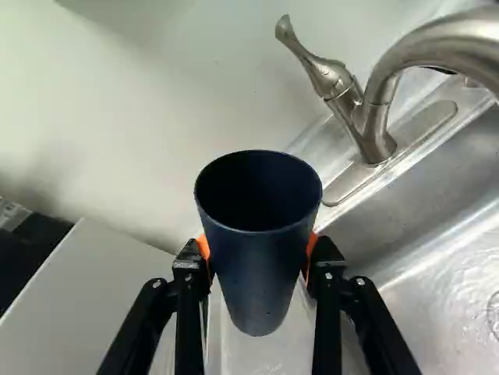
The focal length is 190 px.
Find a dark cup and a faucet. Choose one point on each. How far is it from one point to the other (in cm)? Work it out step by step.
Dark cup: at (259, 197), depth ~ 16.7 cm
Faucet: at (458, 43), depth ~ 10.7 cm
Offset in the image plane ~ 15.4 cm
Depth offset = 16.7 - 10.7 = 6.0 cm
Straight-line distance = sqrt(offset in the image plane**2 + depth offset**2) = sqrt(15.4**2 + 6.0**2) = 16.5 cm
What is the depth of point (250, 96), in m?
0.347
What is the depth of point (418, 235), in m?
0.367
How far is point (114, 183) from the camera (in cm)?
40.4
